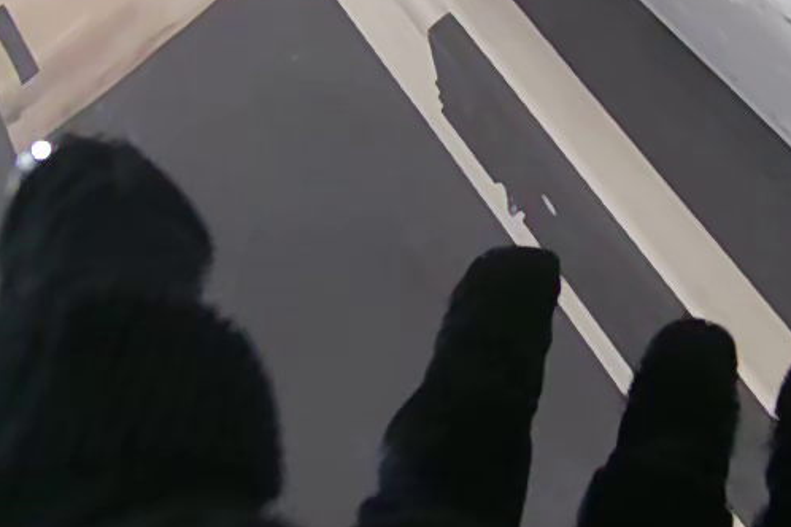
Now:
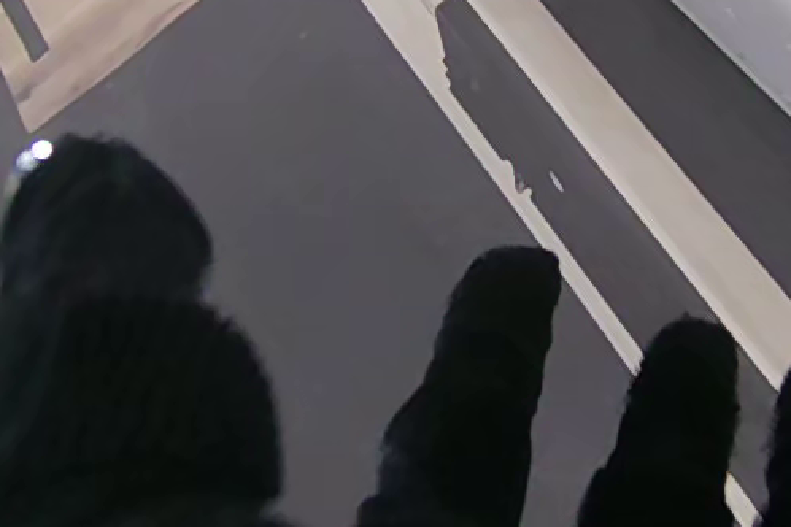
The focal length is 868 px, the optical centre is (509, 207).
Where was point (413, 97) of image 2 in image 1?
[406, 121]
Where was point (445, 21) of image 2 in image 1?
[437, 43]
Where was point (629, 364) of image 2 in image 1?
[621, 384]
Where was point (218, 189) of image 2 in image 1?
[209, 212]
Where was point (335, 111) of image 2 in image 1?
[327, 134]
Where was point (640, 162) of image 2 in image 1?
[633, 185]
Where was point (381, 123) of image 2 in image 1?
[374, 145]
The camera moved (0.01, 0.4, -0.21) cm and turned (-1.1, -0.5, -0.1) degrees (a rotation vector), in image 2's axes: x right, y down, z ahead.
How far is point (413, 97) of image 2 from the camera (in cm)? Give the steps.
In image 1: (406, 121)
Lens distortion: small
Corrected for the turn = (406, 121) rotated by (1.1, 0.5, 0.1) degrees = (414, 104)
Parallax in y = 104 - 97 = 7 px, too small to triangulate
Estimated depth ≈ 60.1 cm
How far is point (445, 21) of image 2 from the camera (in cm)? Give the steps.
In image 1: (437, 43)
Lens distortion: small
Corrected for the turn = (437, 43) rotated by (1.1, 0.5, 0.1) degrees = (445, 26)
Parallax in y = 26 - 21 = 5 px, too small to triangulate
Estimated depth ≈ 61.0 cm
